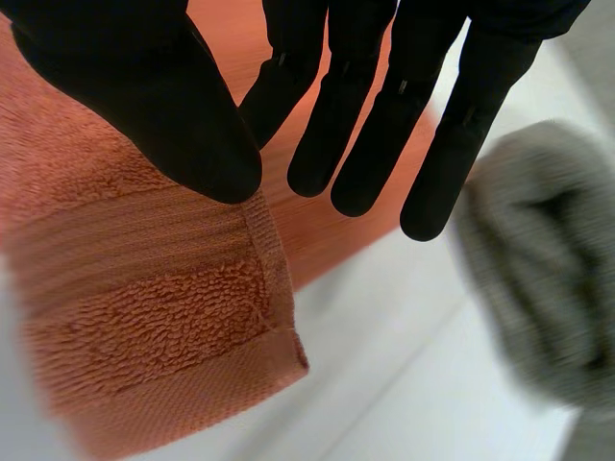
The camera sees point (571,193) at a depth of 0.22 metres.
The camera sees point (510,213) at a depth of 0.23 metres.
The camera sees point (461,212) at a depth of 0.27 metres.
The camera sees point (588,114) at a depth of 0.51 metres.
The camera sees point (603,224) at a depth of 0.21 metres.
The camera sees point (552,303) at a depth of 0.24 metres.
